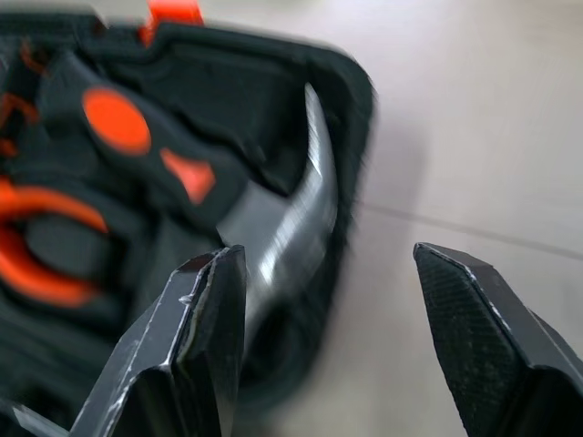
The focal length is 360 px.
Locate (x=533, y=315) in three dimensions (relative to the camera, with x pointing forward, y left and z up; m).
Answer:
(0.064, -0.044, -0.017)

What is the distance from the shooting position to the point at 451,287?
79mm

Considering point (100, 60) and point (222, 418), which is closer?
point (222, 418)

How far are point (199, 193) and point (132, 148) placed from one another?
1.48 inches

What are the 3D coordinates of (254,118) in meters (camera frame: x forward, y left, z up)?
(0.145, 0.013, 0.041)

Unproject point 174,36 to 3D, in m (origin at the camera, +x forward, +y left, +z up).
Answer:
(0.155, 0.048, 0.079)

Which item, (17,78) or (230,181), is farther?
(17,78)

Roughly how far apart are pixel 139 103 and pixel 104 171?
1.43 inches

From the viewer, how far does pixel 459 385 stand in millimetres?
75

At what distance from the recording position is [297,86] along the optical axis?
0.15 meters

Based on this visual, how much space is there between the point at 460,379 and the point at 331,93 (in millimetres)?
111

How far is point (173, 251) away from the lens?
0.15 meters

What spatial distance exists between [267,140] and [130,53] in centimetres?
7.6

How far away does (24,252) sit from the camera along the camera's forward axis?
0.17 m

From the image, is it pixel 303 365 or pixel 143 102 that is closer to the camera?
pixel 303 365

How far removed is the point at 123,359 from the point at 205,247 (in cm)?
8.8

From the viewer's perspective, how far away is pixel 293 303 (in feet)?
0.43

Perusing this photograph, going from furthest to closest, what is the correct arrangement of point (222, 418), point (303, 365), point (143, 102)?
point (143, 102), point (303, 365), point (222, 418)

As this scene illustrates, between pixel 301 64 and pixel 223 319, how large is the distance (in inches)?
4.41

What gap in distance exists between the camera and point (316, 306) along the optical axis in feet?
0.43

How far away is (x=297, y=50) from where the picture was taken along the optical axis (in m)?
0.14

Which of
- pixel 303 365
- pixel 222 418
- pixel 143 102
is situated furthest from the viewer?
pixel 143 102

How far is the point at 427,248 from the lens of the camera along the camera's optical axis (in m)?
0.09
